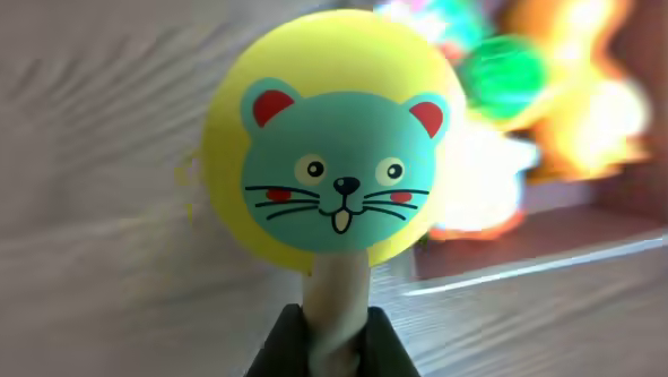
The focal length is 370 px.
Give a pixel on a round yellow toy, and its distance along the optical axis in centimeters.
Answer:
[336, 180], 7.5 centimeters

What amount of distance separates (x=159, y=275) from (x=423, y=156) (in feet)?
0.901

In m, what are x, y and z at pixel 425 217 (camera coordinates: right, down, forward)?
(0.021, 0.007, 0.084)

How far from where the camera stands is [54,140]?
0.270m

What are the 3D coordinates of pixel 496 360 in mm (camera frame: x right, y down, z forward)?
(147, 156, 326)

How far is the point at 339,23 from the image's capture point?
74 mm

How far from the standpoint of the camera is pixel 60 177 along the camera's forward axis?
0.274m

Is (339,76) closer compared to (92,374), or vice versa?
(339,76)

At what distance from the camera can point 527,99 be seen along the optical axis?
0.704 feet

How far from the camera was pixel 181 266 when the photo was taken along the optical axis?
0.954ft

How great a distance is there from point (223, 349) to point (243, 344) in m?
0.017

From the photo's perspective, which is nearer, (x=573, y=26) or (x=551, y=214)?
(x=573, y=26)

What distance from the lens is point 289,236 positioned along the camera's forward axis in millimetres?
79

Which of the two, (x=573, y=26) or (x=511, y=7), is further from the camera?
(x=511, y=7)

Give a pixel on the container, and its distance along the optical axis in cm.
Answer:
(540,264), 22.0 cm

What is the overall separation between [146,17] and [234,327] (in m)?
0.246

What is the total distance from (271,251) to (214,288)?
0.239 metres

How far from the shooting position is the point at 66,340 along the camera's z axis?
29.2cm

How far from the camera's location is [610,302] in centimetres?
32.7
